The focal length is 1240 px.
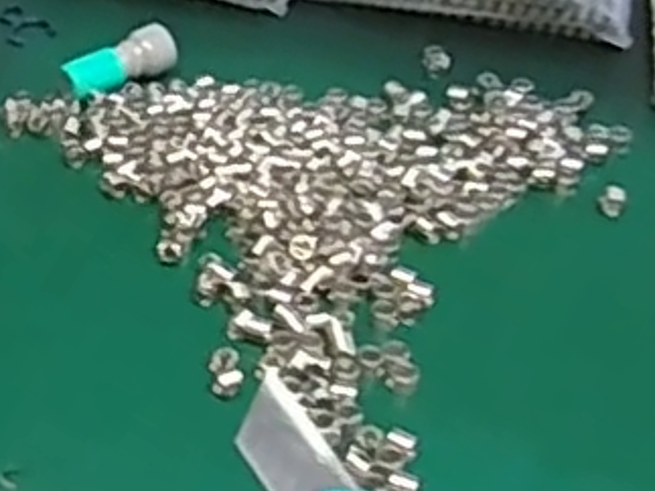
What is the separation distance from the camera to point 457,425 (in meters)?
0.473

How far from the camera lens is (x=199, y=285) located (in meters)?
0.511

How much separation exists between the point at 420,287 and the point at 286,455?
0.264 m

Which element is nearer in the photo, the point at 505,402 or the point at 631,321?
the point at 505,402

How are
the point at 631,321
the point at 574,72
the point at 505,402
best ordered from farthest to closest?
the point at 574,72 → the point at 631,321 → the point at 505,402

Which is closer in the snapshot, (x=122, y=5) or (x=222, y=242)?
(x=222, y=242)

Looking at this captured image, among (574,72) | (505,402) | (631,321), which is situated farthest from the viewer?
(574,72)

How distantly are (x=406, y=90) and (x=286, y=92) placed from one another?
60mm

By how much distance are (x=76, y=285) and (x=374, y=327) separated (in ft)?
0.404

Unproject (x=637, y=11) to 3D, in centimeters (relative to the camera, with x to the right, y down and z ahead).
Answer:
(16.6, -12.9, 71.7)

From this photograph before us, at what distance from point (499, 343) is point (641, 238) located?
0.339 ft

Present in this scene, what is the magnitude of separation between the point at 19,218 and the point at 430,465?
217 millimetres

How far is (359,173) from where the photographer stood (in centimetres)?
57.7

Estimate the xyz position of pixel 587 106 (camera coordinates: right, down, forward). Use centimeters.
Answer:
(12.5, -6.9, 64.1)

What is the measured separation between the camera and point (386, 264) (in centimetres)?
52.8

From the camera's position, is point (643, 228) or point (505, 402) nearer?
point (505, 402)

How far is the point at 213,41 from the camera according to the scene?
26.77 inches

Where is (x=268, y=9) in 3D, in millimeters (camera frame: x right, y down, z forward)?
(-34, -136, 716)

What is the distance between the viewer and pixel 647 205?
0.592 metres

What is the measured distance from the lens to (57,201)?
56.1cm

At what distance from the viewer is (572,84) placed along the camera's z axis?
0.668 metres

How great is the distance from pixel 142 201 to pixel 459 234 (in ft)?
0.461

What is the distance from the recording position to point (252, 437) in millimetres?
261
